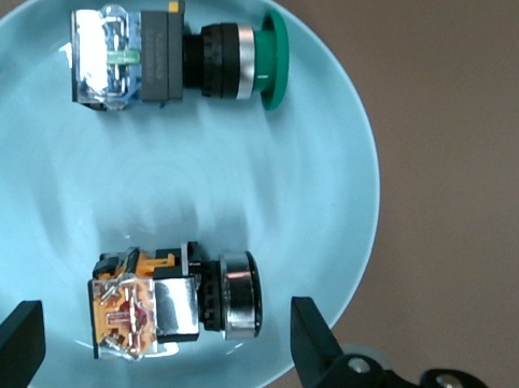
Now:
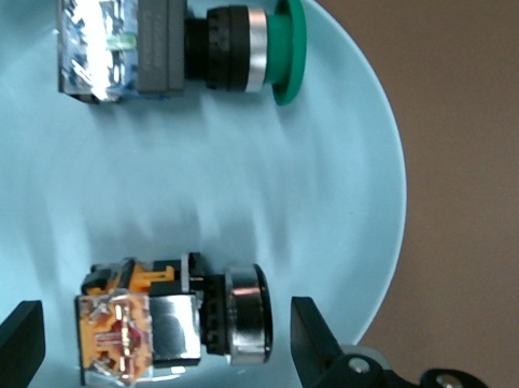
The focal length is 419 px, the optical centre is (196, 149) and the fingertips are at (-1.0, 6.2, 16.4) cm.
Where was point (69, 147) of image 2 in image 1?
[80, 149]
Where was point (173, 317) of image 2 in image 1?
[175, 298]
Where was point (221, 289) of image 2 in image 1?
[216, 273]
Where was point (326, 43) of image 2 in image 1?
[308, 54]
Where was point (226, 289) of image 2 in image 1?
[221, 273]
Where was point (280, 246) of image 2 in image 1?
[269, 235]
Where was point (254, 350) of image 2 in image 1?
[246, 326]
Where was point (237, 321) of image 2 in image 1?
[231, 301]
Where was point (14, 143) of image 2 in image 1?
[30, 145]
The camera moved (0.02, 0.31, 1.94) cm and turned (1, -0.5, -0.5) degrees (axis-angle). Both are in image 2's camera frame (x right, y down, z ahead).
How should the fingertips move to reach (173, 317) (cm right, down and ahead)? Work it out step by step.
Same point in image 1: (175, 298)
Lens distortion: small, but the parallax is too slight for a reliable depth
Depth by eye ≈ 14.4 cm
Right of the camera = (x - centre x) · depth / focal length = (173 - 196) · 14.4 / 419 = -0.8 cm
Down from the camera = (y - centre y) · depth / focal length = (317 - 149) · 14.4 / 419 = 5.8 cm
From the fingertips = (right, down, depth) - fingertips = (-0.8, 5.8, 14.4) - (-1.0, 6.2, 16.4) = (0.2, -0.4, -2.0) cm
Between the fingers? yes
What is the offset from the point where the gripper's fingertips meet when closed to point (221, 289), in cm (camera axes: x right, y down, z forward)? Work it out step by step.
Same point in image 1: (216, 273)
Lens distortion: small
Corrected for the turn = (216, 273) rotated by (-1, 0.5, 0.5) degrees = (219, 281)
Shift in y = 281 - 289 = -8 px, too small to triangulate
Depth by eye ≈ 15.2 cm
Right of the camera = (x - centre x) · depth / focal length = (221 - 196) · 15.2 / 419 = 0.9 cm
Down from the camera = (y - centre y) · depth / focal length = (289 - 149) · 15.2 / 419 = 5.1 cm
From the fingertips = (right, down, depth) - fingertips = (0.9, 5.1, 15.2) - (-1.0, 6.2, 16.4) = (1.9, -1.1, -1.2) cm
Between the fingers? maybe
